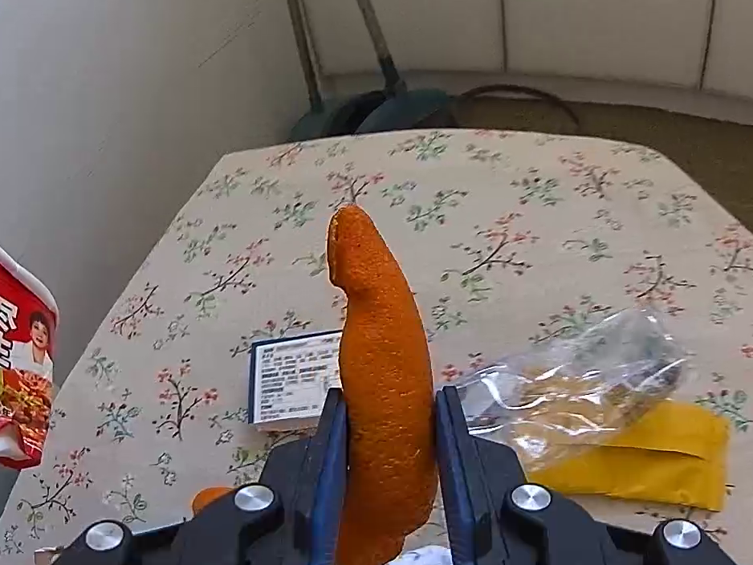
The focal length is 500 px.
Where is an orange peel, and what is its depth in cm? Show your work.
Location: (384, 395)
Edges: (341, 388), (433, 386)
Span in the image = √((433 − 341)² + (388 − 386)²) = 92 px
True span ≈ 2.1 cm
Distance = focal length × true span / span in the image = 500 × 2.1 / 92 = 11.4 cm
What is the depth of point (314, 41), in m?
0.947
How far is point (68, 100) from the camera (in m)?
0.438
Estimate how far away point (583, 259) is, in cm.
33.2
